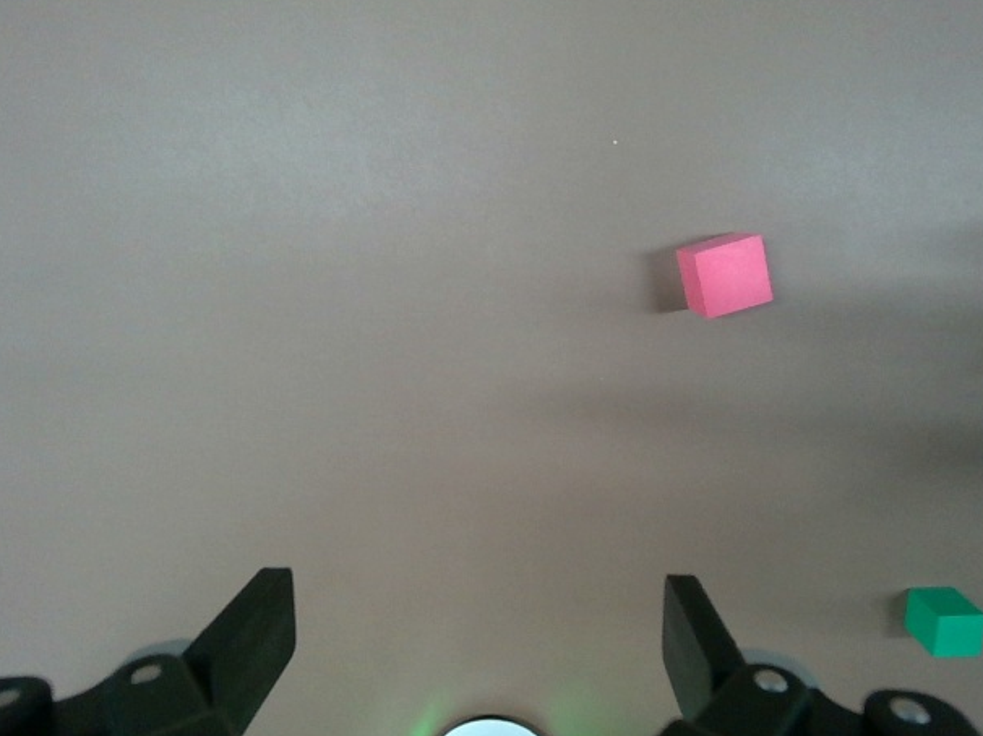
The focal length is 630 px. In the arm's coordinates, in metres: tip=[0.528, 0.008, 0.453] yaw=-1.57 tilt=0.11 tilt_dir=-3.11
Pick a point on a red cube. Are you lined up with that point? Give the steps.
Red cube: pixel (722, 276)
Spot straight below the gripper: (506, 340)
Offset right in the image: about 0.188 m
Offset up in the image: about 0.063 m
Image right, in the arm's axes = (cos(yaw), sin(yaw)) = (cos(-1.57), sin(-1.57)) = (0.001, -1.000)
Image up, in the arm's axes = (-sin(yaw), cos(yaw)) = (1.000, 0.001)
Move = offset right * image right + offset up * image up = 0.188 * (0.001, -1.000) + 0.063 * (1.000, 0.001) = (0.063, -0.188) m
Goal = tip + move = (0.528, 0.008) + (0.063, -0.188) = (0.591, -0.180) m
Distance to move = sqrt(0.063^2 + (-0.188)^2) = 0.198 m
Lined up (within 0.02 m)? 0.198 >= 0.02, so no
